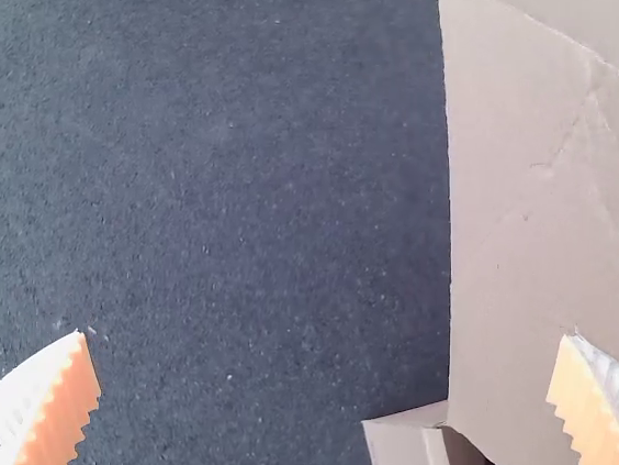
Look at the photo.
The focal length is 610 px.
<question>Find the distance between the spot at 119,181 and the camera. No need to be exact.</question>
<answer>264 mm</answer>
<question>Give me the range from the camera to the spot at 227,396. No need to be exact.</question>
<answer>245 mm</answer>
<question>Estimate how far the spot at 341,41 lies from the spot at 227,396 in the physical scene. No need to be exact.</question>
<answer>185 mm</answer>
